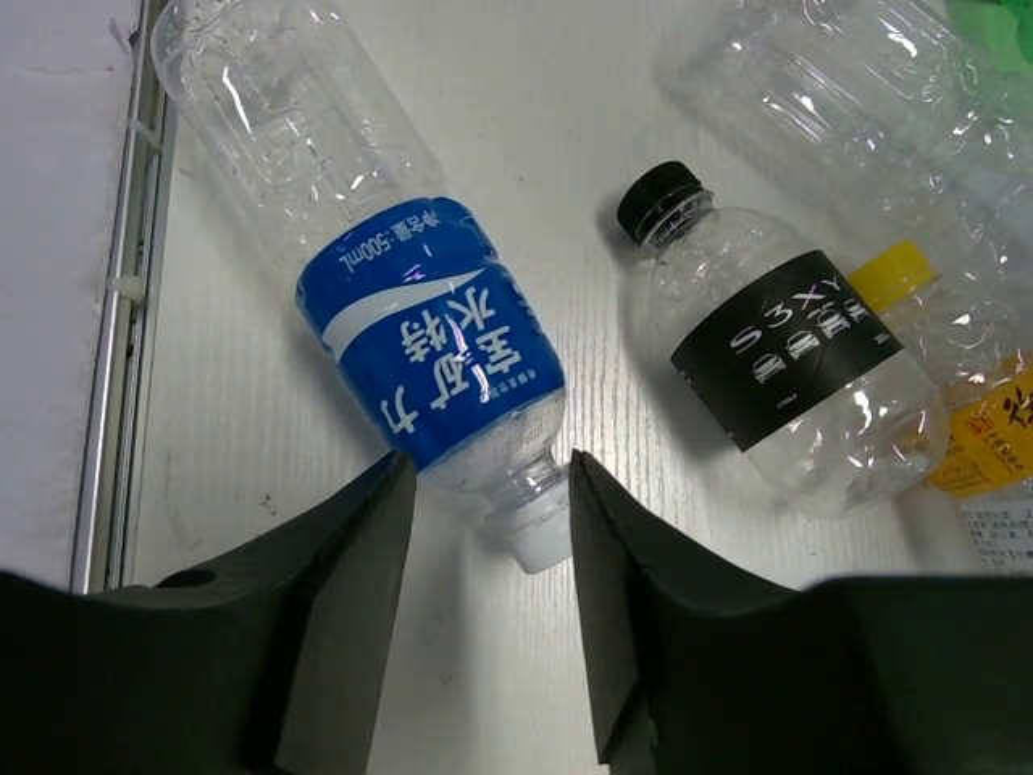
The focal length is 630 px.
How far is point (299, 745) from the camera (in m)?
0.079
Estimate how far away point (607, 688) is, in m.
0.095
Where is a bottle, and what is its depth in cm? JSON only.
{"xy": [428, 330], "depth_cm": 17.7}
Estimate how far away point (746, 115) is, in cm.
27.0
